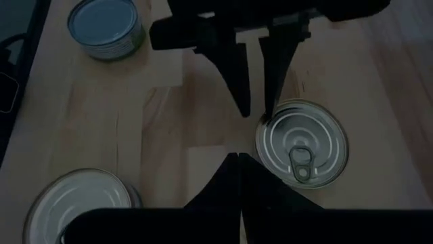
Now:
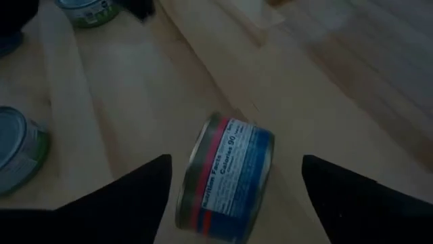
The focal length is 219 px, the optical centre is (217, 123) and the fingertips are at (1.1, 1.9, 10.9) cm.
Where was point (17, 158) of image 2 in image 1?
[126, 38]
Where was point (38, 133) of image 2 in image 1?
[141, 27]
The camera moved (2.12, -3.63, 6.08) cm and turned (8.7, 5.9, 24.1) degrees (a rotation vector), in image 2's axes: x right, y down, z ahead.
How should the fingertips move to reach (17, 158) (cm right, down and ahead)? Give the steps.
Same point in image 1: (126, 38)
Lens distortion: small
Corrected for the turn = (126, 38) rotated by (-8.7, -5.9, -24.1) degrees = (81, 119)
Shift in x = 81 - 17 = 64 px
Pixels from centre = 81 - 217 = -136 px
Depth = (focal length * move right - pixels from centre * move ahead) / shift = (219 * 2.12 - (-136) * 6.08) / 64 = (464.28 - (-826.88)) / 64 = 1291.16 / 64 = 20.2 cm
Right of the camera: about -18.7 cm
Down from the camera: about 3.2 cm
From the fingertips = (right, down, depth) - fingertips = (-18.7, 3.2, 20.2) - (1.1, 1.9, 10.9) = (-19.8, 1.3, 9.3) cm
Would closing now pinch that exact spot? no
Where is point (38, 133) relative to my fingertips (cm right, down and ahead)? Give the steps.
Same point in image 1: (141, 27)
Lens distortion: small
Corrected for the turn = (141, 27) rotated by (-8.7, -5.9, -24.1) degrees = (93, 103)
Shift in x = 93 - 38 = 55 px
Pixels from centre = 93 - 217 = -124 px
Depth = (focal length * move right - pixels from centre * move ahead) / shift = (219 * 2.12 - (-124) * 6.08) / 55 = (464.28 - (-753.92)) / 55 = 1218.2 / 55 = 22.1 cm
Right of the camera: about -18.3 cm
Down from the camera: about 1.1 cm
From the fingertips = (right, down, depth) - fingertips = (-18.3, 1.1, 22.1) - (1.1, 1.9, 10.9) = (-19.4, -0.8, 11.2) cm
Would closing now pinch that exact spot? no
